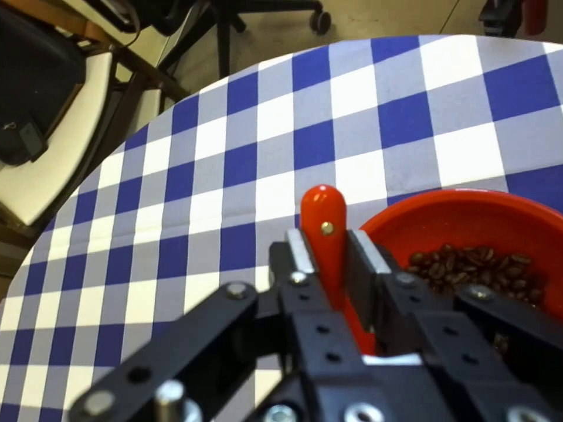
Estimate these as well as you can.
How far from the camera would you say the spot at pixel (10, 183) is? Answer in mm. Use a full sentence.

Seen from the camera, the spot at pixel (10, 183) lies at a depth of 1017 millimeters.

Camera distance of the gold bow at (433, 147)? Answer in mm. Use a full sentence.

No gold bow in view, so I can't say.

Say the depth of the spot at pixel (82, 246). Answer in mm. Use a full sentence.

The scene depth at the spot at pixel (82, 246) is 523 millimeters.

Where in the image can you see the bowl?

(461, 217)

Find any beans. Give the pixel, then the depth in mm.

(474, 266), 294 millimeters

